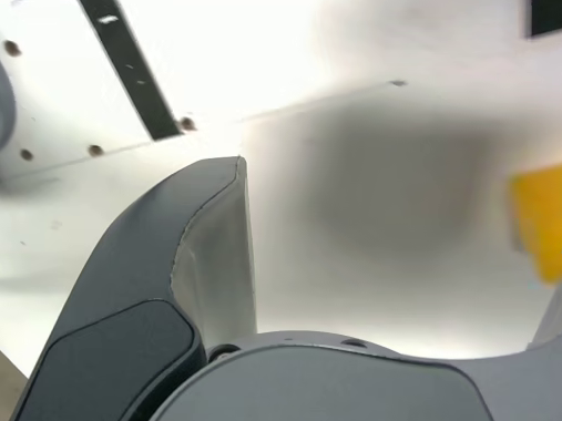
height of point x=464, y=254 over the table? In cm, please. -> 0.0 centimeters
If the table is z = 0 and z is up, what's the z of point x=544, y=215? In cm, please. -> 3.4 centimeters
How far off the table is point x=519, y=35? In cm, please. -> 0.0 centimeters
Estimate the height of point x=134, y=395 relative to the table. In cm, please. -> 17.8 centimeters
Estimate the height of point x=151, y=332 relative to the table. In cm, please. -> 16.7 centimeters
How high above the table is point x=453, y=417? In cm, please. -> 17.7 centimeters
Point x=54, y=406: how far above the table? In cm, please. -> 18.1 centimeters
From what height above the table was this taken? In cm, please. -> 20.7 centimeters
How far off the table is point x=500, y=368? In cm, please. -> 16.9 centimeters
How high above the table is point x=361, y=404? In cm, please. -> 17.7 centimeters
